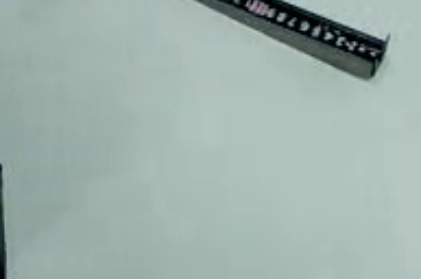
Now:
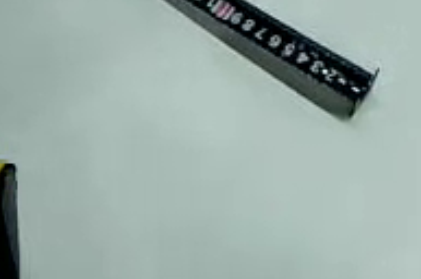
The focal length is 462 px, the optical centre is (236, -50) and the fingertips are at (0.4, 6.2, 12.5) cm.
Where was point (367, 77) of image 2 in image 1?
[381, 43]
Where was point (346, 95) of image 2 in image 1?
[366, 59]
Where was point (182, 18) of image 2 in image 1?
[225, 19]
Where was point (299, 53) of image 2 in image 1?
[325, 33]
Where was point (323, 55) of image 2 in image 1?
[344, 32]
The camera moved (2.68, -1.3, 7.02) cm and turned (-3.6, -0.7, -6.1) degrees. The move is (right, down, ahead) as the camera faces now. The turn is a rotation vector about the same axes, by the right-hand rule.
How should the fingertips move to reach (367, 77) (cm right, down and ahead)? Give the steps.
Same point in image 1: (381, 43)
Lens distortion: significant, but it mostly cancels in the depth
Without the rotation = (381, 43) rotated by (3.6, 0.7, 6.1) degrees = (376, 28)
Parallax in y = 28 - 77 = -49 px
Pixels from centre = 28 - (-50) = 78 px
Depth = (focal length · move down - pixels from centre · move ahead) / parallax = (462 · (-1.3) - 78 · 7.02) / (-49) = (-600.6 - 547.56) / (-49) = -1148.16 / (-49) = 23.4 cm
Right of the camera ≈ 7.0 cm
Down from the camera ≈ 6.8 cm
Offset = (right, down, depth) - fingertips = (7.0, 6.8, 23.4) - (0.4, 6.2, 12.5) = (6.6, 0.6, 10.9) cm
Between the fingers? no
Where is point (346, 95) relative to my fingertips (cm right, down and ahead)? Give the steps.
Same point in image 1: (366, 59)
Lens distortion: significant, but it mostly cancels in the depth
Without the rotation = (366, 59) rotated by (3.6, 0.7, 6.1) degrees = (360, 42)
Parallax in y = 42 - 95 = -53 px
Pixels from centre = 42 - (-50) = 92 px
Depth = (focal length · move down - pixels from centre · move ahead) / parallax = (462 · (-1.3) - 92 · 7.02) / (-53) = (-600.6 - 645.84) / (-53) = -1246.44 / (-53) = 23.5 cm
Right of the camera ≈ 5.9 cm
Down from the camera ≈ 7.8 cm
Offset = (right, down, depth) - fingertips = (5.9, 7.8, 23.5) - (0.4, 6.2, 12.5) = (5.5, 1.6, 11.0) cm
Between the fingers? no
